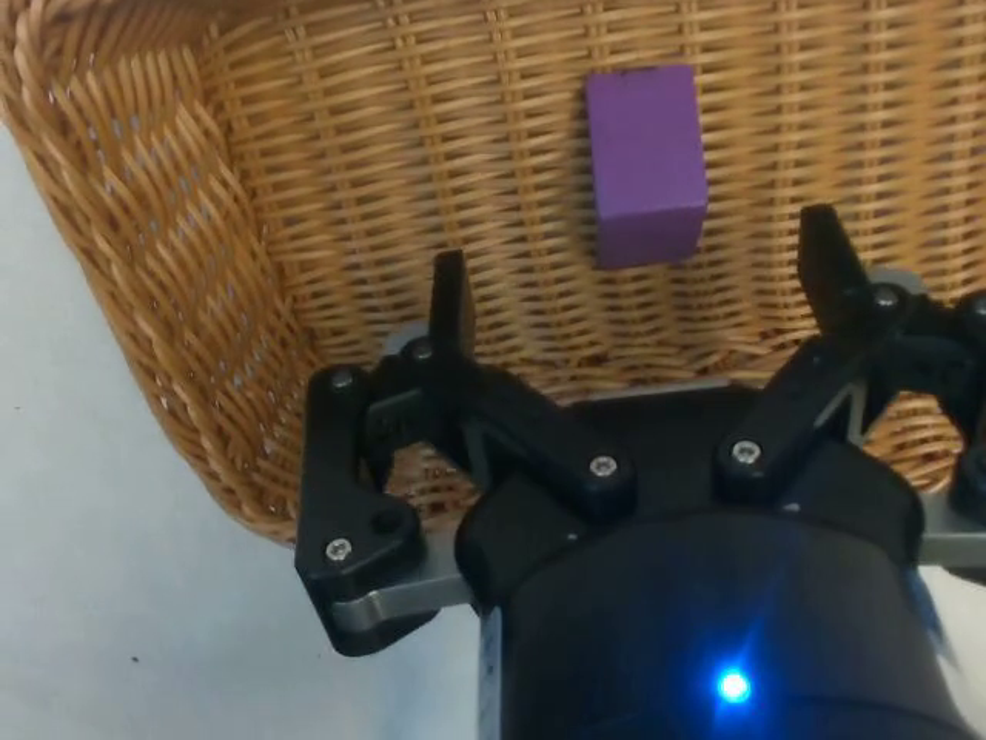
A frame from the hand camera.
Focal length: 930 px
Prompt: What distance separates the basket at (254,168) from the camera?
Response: approximately 28.4 centimeters

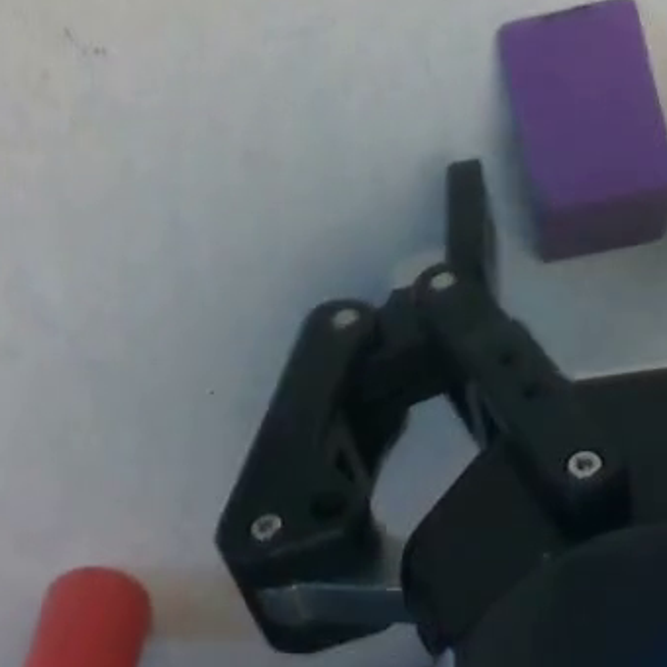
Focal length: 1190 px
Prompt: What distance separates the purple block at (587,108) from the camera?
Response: approximately 23.9 centimeters

